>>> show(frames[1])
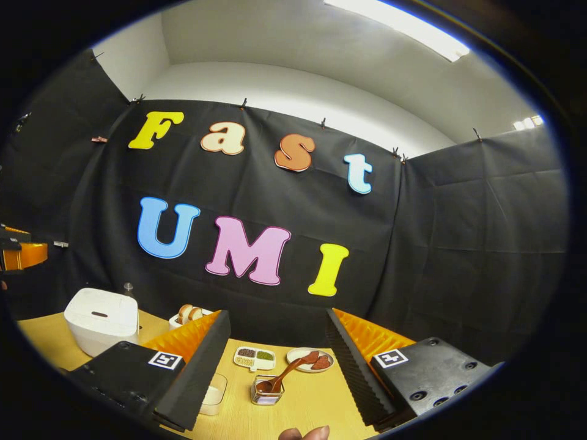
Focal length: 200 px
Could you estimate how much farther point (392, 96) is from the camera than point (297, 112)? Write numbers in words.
forty-two centimetres
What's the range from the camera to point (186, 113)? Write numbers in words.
eighty-eight centimetres
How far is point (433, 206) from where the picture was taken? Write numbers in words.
ninety centimetres
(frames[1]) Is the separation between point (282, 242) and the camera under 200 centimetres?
yes
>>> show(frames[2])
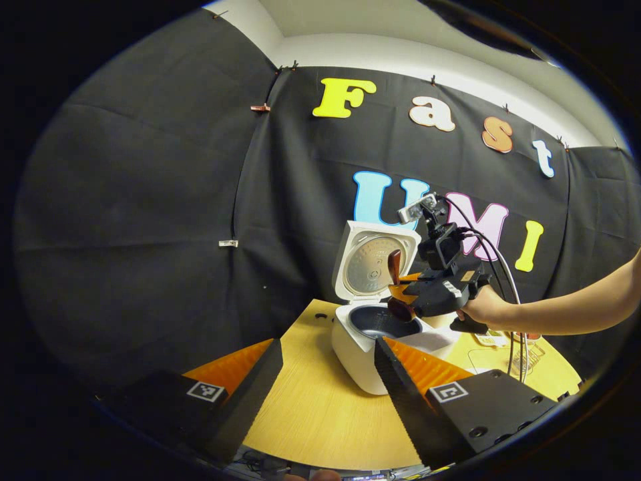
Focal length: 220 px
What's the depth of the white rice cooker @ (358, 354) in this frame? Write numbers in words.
forty centimetres
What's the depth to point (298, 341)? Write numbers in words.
sixty centimetres
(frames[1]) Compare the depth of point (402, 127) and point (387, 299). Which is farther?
point (402, 127)
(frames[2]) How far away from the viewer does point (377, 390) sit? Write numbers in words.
thirty-five centimetres
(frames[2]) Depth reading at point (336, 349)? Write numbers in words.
fifty-two centimetres
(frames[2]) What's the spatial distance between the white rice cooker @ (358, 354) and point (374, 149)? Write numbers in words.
eighty-eight centimetres
